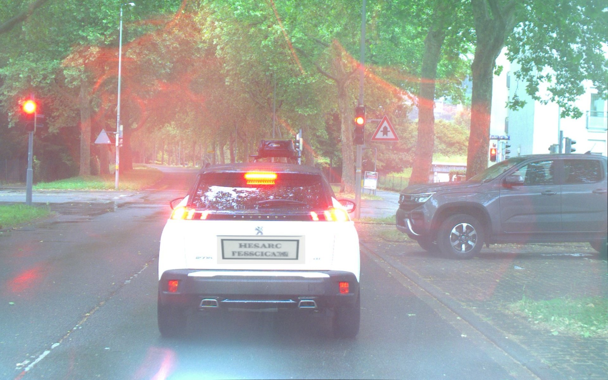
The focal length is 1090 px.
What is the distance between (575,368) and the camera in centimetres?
830

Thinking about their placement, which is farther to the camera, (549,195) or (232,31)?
(232,31)

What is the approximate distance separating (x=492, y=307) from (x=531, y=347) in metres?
2.71

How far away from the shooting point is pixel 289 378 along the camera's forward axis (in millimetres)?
8787

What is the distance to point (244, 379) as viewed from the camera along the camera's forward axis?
866 cm

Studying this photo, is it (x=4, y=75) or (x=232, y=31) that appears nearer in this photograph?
(x=232, y=31)

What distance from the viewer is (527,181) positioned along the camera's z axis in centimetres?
1815

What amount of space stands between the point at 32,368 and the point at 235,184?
220cm

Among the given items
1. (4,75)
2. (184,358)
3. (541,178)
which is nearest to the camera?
(184,358)

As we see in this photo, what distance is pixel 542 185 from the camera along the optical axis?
18.2m

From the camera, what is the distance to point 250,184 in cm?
904

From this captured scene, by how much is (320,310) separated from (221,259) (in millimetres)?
922

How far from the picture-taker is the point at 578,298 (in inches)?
492

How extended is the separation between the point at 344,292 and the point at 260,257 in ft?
2.43

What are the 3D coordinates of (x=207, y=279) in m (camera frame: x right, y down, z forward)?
(-0.78, 0.77, 9.01)

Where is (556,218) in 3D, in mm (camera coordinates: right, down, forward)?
(4292, 531, 18270)

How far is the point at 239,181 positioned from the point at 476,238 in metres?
9.86

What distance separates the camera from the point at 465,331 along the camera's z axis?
1029 centimetres

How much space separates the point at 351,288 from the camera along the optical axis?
898 centimetres

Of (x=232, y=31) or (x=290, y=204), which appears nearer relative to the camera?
(x=290, y=204)

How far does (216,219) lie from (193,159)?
0.54m

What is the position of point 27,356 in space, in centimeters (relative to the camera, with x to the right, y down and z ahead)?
(-217, 133, 854)

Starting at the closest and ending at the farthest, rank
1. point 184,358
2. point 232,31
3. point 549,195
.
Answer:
point 184,358 → point 549,195 → point 232,31
